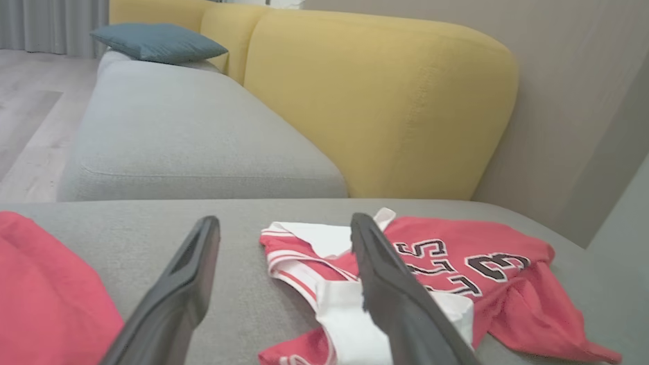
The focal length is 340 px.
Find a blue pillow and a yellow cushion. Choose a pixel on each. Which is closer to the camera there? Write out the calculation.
Blue pillow: at (161, 43), depth ~ 151.6 cm
Yellow cushion: at (389, 86), depth ~ 70.2 cm
Comparison: 70.2 < 151.6
Answer: yellow cushion
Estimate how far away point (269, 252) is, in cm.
32.9
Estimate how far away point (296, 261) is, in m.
0.30
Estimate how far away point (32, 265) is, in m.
0.23
